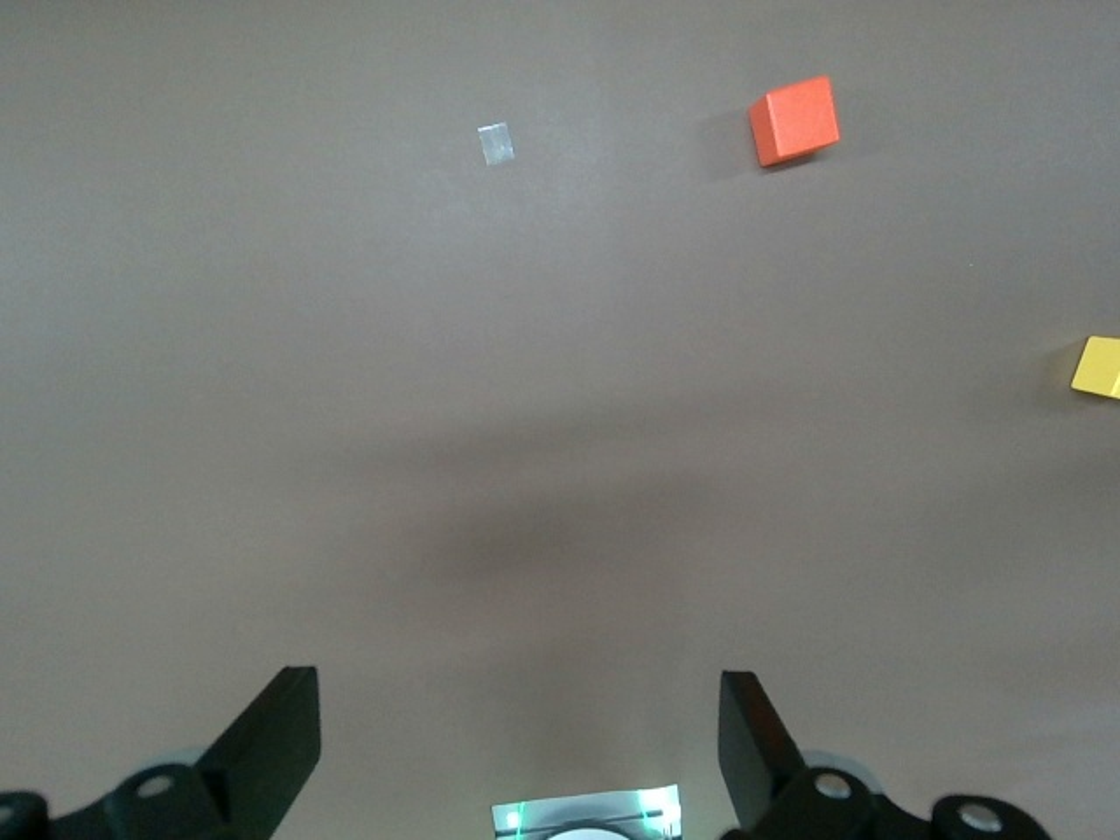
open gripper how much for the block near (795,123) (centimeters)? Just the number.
6.2
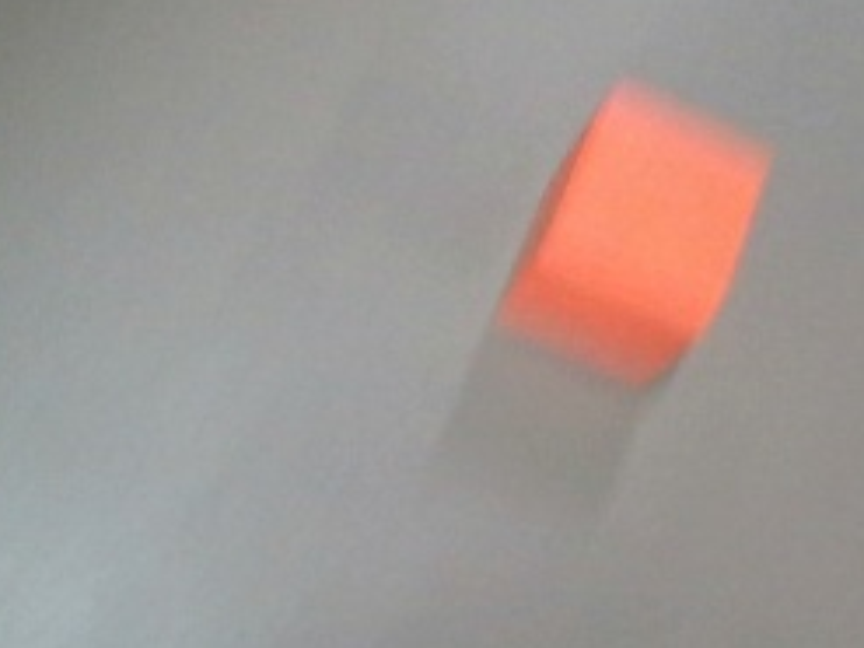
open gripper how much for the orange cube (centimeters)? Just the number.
5.4
